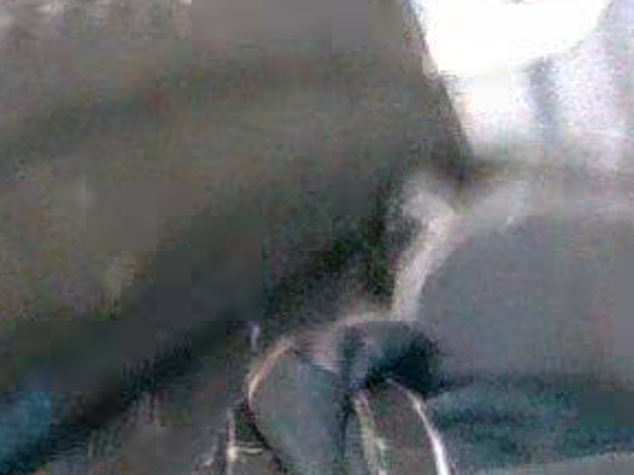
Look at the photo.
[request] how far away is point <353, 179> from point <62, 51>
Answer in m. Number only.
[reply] 0.113
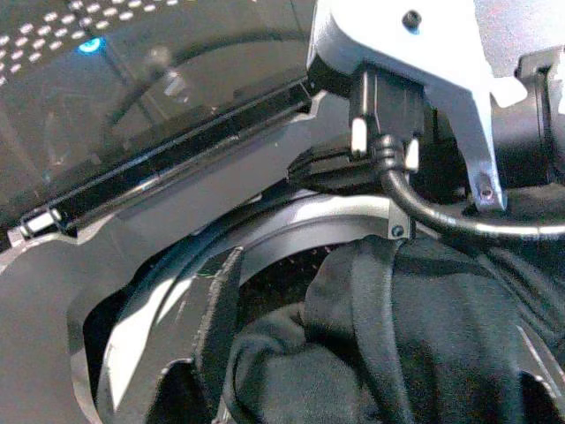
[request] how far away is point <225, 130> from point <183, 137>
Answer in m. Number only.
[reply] 0.047
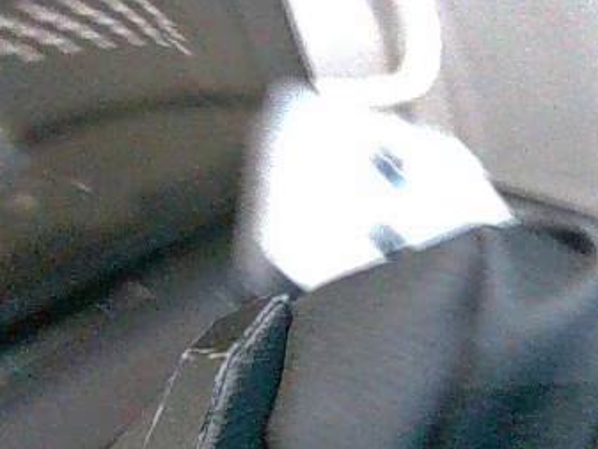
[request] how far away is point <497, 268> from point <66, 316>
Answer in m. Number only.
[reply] 0.366
